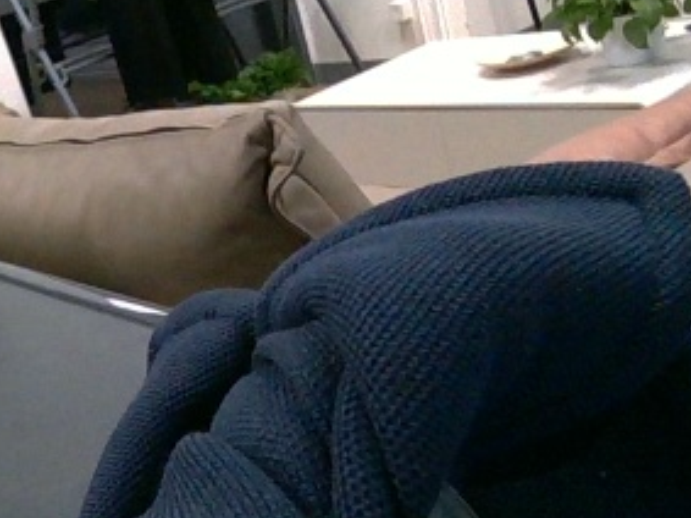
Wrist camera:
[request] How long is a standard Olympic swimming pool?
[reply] An Olympic swimming pool is 50 metres long.
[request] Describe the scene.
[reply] A dark blue knitted fabric is bunched up in the foreground, beside a tan cushion with a creased corner. Behind them is a white surface holding a potted plant and a shallow dish. More green leaves and some dark, thin poles are visible in the background.
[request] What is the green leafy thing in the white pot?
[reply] Plant
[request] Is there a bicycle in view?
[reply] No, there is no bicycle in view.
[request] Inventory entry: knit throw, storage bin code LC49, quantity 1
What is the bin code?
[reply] LC49
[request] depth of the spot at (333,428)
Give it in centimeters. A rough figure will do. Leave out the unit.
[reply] 8
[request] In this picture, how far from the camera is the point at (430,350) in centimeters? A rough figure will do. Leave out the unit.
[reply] 8
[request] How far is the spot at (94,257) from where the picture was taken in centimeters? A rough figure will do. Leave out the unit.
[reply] 86
